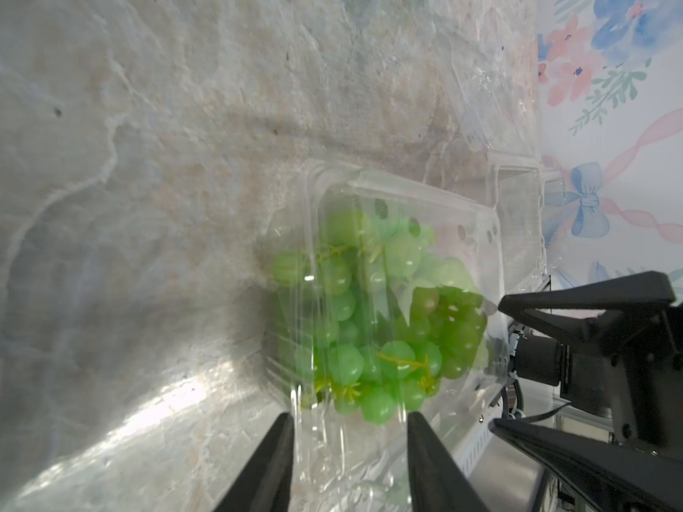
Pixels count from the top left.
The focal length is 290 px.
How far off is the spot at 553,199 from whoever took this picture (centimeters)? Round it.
61 cm
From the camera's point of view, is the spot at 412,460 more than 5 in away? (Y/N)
N
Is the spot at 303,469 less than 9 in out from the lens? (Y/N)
Y
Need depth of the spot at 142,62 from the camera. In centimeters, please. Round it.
12 cm
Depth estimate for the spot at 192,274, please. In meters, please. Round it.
0.13 m
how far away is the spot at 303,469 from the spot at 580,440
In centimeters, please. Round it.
14 cm
